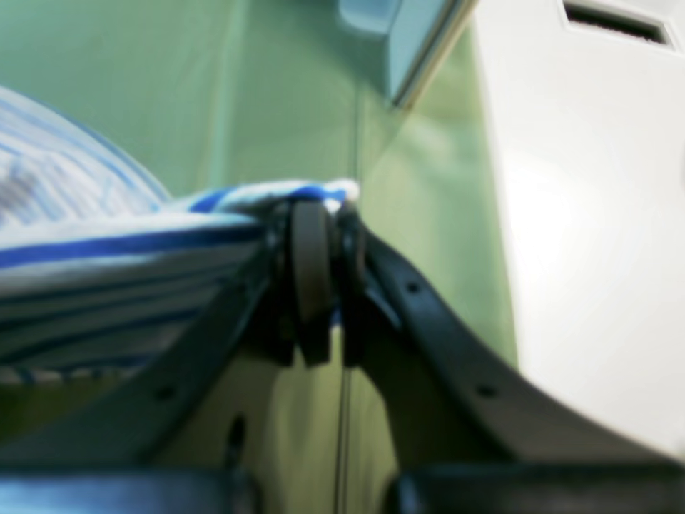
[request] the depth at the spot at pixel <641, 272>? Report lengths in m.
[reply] 0.443 m
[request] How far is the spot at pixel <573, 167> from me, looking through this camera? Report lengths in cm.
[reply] 47.3 cm
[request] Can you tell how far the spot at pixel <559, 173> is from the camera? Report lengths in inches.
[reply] 18.2 in
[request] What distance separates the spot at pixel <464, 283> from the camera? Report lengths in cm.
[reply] 37.4 cm
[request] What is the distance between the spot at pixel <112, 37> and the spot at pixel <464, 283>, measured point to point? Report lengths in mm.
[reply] 414 mm
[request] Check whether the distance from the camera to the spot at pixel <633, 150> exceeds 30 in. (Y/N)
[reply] N
